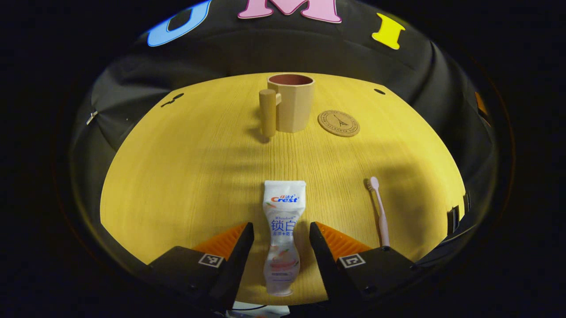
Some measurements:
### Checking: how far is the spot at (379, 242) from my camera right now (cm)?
13.5 cm

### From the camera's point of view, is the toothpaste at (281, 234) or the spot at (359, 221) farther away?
the spot at (359, 221)

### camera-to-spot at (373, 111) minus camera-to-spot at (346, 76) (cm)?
-14.4 cm

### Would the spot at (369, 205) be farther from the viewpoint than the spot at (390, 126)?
no

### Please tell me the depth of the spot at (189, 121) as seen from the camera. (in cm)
28.8 cm

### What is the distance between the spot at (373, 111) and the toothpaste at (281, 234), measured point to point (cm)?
40.0 cm

